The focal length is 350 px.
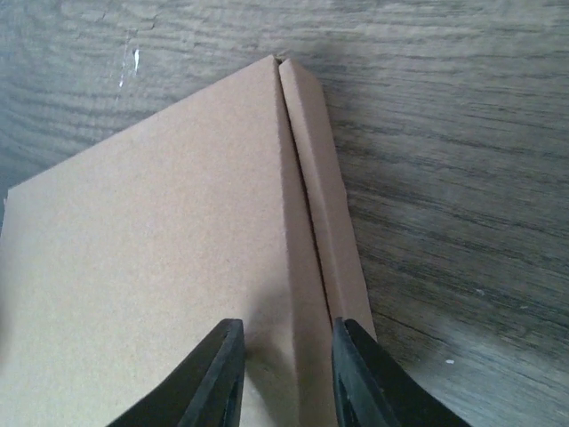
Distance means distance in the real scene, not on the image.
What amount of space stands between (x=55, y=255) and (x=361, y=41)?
0.168 metres

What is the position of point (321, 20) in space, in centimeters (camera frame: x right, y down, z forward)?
(1.6, -7.9, 14.1)

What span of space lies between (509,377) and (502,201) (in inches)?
2.34

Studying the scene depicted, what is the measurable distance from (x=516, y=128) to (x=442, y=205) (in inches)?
1.30

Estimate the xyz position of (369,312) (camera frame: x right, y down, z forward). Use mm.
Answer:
(33, 38, 133)

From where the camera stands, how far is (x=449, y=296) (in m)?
0.123

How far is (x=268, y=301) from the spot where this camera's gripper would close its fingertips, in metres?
0.011

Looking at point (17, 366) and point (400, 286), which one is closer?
point (400, 286)

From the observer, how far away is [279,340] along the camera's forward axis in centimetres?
9.3

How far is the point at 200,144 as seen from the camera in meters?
0.125

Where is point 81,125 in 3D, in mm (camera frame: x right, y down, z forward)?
(-130, -56, 221)

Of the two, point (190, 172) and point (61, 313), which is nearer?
point (190, 172)

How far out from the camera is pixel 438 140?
0.123 m

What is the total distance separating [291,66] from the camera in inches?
4.57

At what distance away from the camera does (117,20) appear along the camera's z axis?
201 millimetres

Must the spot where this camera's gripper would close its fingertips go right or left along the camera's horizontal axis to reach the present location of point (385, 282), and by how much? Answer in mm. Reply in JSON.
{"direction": "right", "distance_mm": 38}

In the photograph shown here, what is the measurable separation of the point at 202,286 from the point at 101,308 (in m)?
0.056

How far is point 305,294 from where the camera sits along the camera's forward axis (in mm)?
99

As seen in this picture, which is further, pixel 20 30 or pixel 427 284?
pixel 20 30

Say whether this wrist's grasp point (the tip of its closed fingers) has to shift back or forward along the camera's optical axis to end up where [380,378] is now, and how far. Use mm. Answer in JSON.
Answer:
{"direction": "back", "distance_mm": 33}

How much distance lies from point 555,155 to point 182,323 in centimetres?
13.0

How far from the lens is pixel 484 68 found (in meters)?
0.115

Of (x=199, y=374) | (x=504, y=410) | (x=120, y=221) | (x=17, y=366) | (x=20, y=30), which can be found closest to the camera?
(x=199, y=374)

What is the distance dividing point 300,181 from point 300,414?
0.215 feet

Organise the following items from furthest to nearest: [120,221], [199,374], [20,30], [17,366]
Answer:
1. [20,30]
2. [17,366]
3. [120,221]
4. [199,374]

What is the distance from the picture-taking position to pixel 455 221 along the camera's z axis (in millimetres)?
121

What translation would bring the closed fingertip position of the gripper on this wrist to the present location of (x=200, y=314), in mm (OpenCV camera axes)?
(-28, -2, 15)
